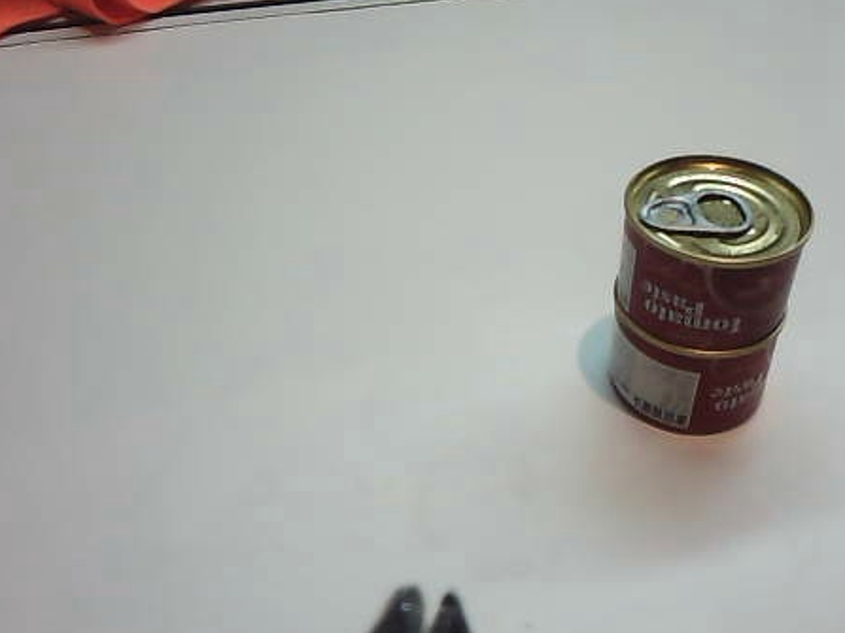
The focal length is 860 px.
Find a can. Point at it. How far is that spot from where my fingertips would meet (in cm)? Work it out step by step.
Where the fingertips would meet: pixel (427, 625), depth ≈ 9.5 cm
Can: pixel (715, 233), depth ≈ 24.5 cm
Ahead = object depth - fingertip depth = 24.5 - 9.5 = 15.0 cm
Right of the fingertips ≈ 6.7 cm
Down from the fingertips ≈ -5.2 cm
Straight-line distance = √(ahead² + right² + down²) = √(15.0² + 6.7² + (-5.2)²) = 17.2 cm
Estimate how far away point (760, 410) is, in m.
0.287
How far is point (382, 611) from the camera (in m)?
0.232
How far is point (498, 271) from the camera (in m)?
0.346
